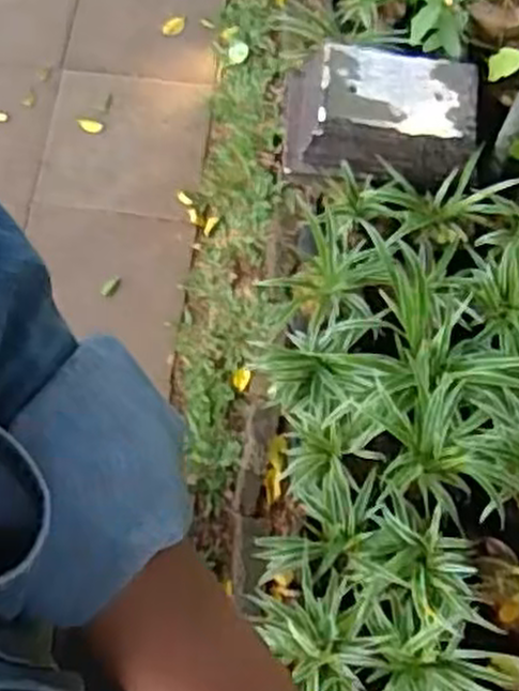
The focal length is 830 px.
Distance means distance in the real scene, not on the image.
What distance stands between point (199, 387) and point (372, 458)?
0.363m

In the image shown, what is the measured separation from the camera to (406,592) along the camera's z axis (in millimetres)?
1123

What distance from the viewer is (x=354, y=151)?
1.312 m

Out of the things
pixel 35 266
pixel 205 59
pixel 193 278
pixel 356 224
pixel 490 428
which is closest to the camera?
pixel 35 266

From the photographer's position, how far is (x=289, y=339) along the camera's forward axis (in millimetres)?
1252

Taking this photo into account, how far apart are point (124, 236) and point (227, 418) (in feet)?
1.330

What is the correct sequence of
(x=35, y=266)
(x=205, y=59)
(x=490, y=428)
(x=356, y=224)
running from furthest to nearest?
1. (x=205, y=59)
2. (x=356, y=224)
3. (x=490, y=428)
4. (x=35, y=266)

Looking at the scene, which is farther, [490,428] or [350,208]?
[350,208]

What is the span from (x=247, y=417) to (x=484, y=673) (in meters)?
0.513

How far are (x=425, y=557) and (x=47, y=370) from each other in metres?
0.912

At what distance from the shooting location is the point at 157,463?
33.8 cm

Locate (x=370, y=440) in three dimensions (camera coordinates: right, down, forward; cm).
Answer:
(15.6, 13.2, 117.2)

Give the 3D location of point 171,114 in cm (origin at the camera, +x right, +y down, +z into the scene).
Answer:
(-17.2, -45.0, 159.9)

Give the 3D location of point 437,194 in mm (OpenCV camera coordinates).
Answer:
(285, -243, 1319)

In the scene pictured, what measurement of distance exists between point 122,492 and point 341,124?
104.7 cm

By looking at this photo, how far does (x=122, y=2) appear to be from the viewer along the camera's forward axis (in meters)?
1.671

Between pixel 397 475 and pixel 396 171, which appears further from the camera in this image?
pixel 396 171

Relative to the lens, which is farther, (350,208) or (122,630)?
(350,208)

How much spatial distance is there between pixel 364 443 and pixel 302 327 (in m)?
0.215

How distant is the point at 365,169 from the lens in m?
1.340

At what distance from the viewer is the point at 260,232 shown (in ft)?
4.874

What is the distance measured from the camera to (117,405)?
13.44 inches

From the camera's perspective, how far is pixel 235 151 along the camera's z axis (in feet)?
5.131
